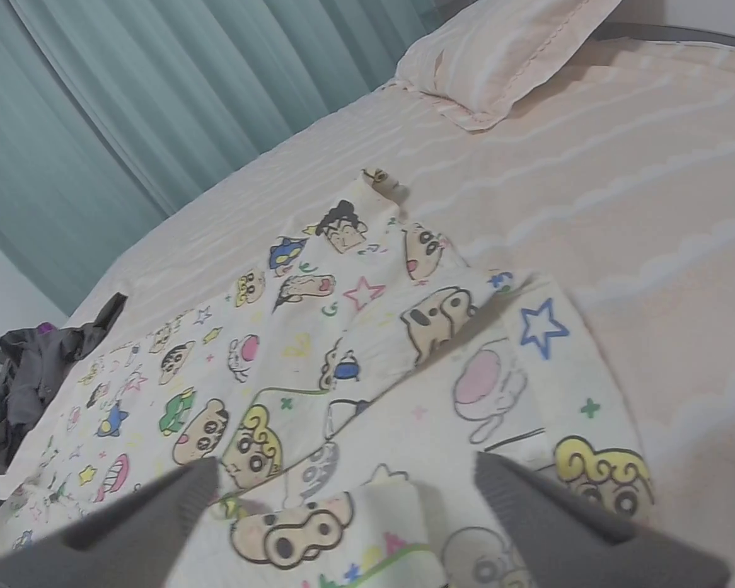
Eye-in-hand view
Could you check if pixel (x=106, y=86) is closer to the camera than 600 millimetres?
Nope.

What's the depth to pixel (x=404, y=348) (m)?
~0.167 metres.

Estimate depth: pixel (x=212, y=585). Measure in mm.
~97 millimetres.

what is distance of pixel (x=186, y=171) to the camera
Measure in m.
~1.476 metres.

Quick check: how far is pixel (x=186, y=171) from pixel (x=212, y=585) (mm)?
~1798 millimetres.

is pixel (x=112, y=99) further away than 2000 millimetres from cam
Nope.

